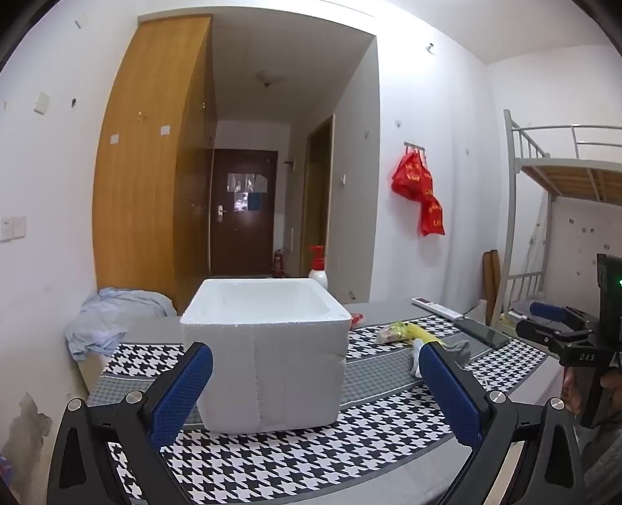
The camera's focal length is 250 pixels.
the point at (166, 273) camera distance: 1.33m.
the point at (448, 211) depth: 1.81m.
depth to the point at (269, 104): 3.01m.
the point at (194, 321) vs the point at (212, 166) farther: The point at (212, 166).
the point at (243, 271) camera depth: 4.00m.
